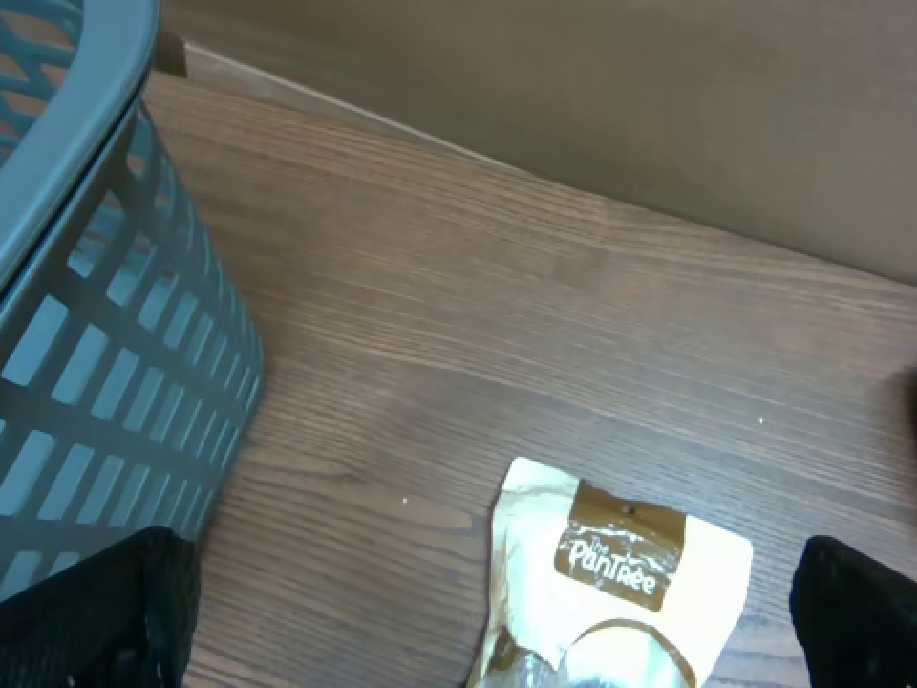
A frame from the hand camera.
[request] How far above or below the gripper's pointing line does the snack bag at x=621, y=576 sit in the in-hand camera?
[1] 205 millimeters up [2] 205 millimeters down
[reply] [2] 205 millimeters down
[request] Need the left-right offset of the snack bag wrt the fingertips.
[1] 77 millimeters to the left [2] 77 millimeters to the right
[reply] [2] 77 millimeters to the right
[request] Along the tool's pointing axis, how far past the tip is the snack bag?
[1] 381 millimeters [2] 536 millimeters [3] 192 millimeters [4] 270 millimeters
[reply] [3] 192 millimeters
